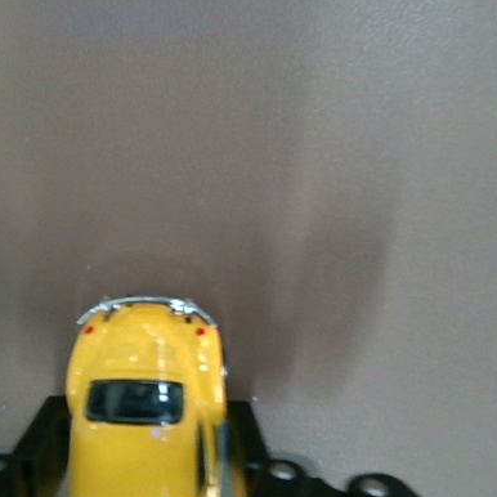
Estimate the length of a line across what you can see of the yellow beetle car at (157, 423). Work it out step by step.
Real span ≈ 4.0 cm
Endpoints: (72, 423), (222, 423)
Apparent span = 222 - 72 = 150 px
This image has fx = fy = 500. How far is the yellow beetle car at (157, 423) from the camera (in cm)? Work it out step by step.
Distance = focal length · real span / apparent span = 500 · 4.0 / 150 = 13.3 cm
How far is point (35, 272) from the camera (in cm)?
15.7
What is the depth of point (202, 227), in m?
0.148
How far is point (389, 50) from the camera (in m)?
0.134
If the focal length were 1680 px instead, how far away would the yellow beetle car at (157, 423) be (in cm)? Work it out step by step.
Distance = focal length · real span / apparent span = 1680 · 4.0 / 150 = 44.8 cm
